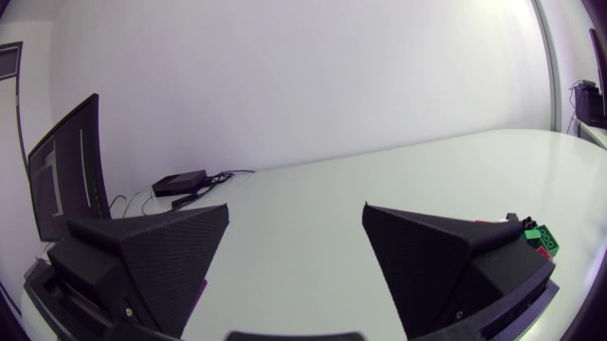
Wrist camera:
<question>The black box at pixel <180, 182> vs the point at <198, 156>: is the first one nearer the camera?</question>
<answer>yes</answer>
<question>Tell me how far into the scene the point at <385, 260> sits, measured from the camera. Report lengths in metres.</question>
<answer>0.081</answer>
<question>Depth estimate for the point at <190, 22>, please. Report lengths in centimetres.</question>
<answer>69.9</answer>
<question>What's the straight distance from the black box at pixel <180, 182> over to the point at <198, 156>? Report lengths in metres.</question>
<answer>0.162</answer>
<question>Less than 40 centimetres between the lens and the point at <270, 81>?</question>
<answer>no</answer>
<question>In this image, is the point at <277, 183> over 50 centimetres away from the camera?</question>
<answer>yes</answer>
